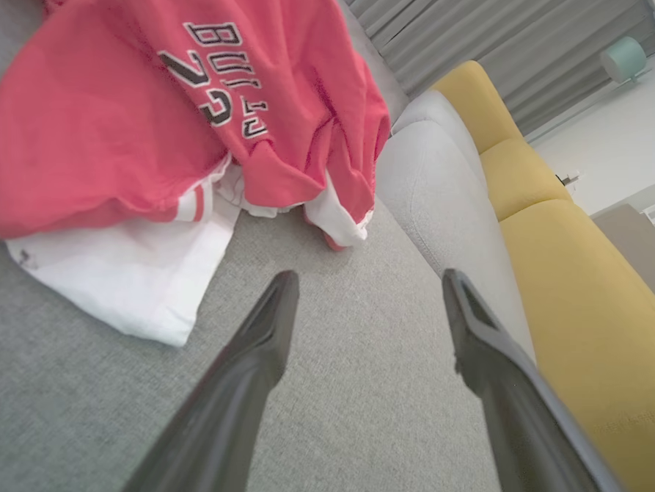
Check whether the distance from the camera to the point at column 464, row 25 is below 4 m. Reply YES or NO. YES
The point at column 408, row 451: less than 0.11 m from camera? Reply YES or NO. NO
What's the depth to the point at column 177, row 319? 0.16 m
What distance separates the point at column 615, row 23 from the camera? 2.76 m
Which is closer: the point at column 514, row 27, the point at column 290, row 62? the point at column 290, row 62
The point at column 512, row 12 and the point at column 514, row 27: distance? 0.12 m
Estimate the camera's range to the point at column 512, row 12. 2.95 m
